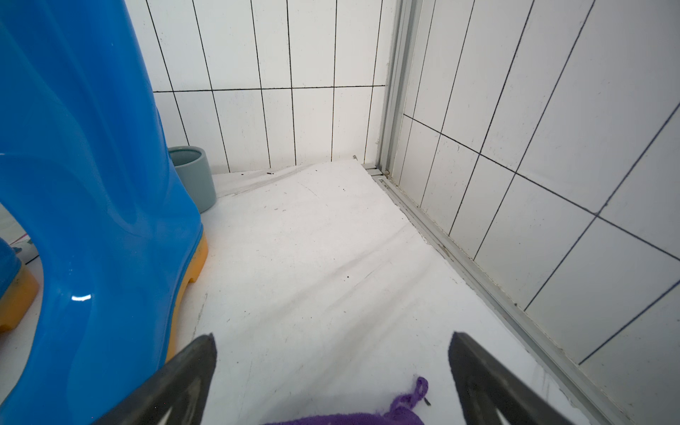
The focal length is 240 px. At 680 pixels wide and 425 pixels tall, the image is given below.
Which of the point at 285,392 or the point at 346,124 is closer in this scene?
the point at 285,392

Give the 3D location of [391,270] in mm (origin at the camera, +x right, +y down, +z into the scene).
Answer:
(72, 64, 281)

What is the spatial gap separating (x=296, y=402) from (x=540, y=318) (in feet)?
0.842

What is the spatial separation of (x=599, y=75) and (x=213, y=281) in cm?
38.3

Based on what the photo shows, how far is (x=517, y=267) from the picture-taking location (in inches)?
10.57

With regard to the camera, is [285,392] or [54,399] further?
[285,392]

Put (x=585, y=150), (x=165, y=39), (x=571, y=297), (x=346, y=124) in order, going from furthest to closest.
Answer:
(x=346, y=124) > (x=165, y=39) > (x=571, y=297) > (x=585, y=150)

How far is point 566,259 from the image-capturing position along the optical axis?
8.79 inches

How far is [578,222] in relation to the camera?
212 mm

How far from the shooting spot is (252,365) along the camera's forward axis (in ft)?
0.629

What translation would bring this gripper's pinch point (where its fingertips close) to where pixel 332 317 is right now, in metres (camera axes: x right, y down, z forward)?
(0.000, 0.044, 0.133)

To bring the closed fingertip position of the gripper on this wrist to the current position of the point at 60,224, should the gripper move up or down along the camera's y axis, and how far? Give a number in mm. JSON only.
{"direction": "up", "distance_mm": 44}

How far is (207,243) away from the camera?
290 millimetres

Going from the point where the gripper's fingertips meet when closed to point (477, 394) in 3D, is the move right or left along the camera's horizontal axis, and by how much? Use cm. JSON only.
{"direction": "right", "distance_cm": 4.6}

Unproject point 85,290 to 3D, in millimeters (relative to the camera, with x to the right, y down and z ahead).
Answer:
(-153, 46, 148)

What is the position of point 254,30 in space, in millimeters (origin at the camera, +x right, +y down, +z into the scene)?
(-113, -251, 353)

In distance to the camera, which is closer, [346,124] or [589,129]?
[589,129]

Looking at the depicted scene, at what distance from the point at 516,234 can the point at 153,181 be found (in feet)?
1.236

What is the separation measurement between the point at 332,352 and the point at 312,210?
0.675 feet

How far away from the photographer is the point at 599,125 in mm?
188

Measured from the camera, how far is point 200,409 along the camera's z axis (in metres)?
0.086

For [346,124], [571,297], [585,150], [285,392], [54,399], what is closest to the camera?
[54,399]

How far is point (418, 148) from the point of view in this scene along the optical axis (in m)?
0.405

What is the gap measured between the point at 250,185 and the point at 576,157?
41.9cm

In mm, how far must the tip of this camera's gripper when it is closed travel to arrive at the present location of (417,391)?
131

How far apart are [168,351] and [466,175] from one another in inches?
14.63

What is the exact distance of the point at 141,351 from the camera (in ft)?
0.535
